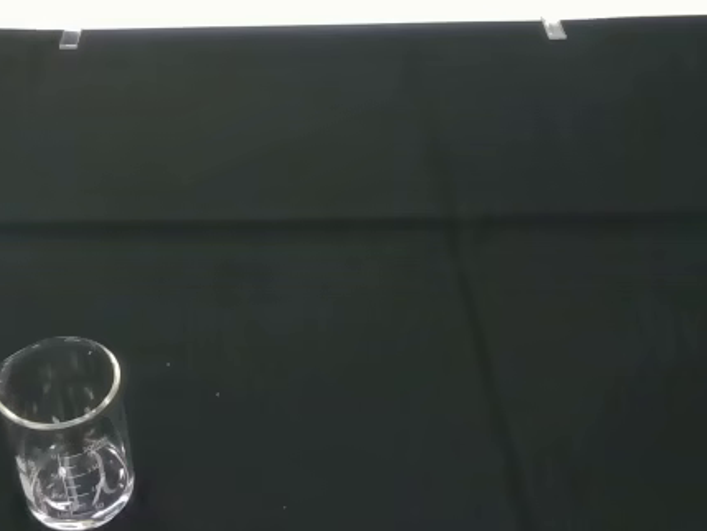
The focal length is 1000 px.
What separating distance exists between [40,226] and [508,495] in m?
0.42

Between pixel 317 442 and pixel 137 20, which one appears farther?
pixel 137 20

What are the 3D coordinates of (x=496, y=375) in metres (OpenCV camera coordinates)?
(0.098, 0.075, 0.694)

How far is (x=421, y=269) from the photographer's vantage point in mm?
777

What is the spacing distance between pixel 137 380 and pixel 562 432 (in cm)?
28.3

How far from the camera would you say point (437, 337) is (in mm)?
721

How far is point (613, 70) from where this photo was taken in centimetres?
102.5

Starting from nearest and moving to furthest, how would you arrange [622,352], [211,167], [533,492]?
[533,492] < [622,352] < [211,167]

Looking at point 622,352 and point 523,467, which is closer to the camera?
point 523,467

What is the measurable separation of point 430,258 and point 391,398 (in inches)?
6.03

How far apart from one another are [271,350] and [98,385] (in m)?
0.16

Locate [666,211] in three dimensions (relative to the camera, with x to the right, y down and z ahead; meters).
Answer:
(0.255, -0.044, 0.847)

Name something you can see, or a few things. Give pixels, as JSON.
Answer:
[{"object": "spouted beaker", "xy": [61, 432]}]

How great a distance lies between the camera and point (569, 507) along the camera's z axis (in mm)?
614

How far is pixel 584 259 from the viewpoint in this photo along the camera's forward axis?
2.609 ft

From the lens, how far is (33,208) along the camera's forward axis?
0.81 meters

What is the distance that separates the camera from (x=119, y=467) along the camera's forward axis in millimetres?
573

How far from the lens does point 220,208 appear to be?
824mm
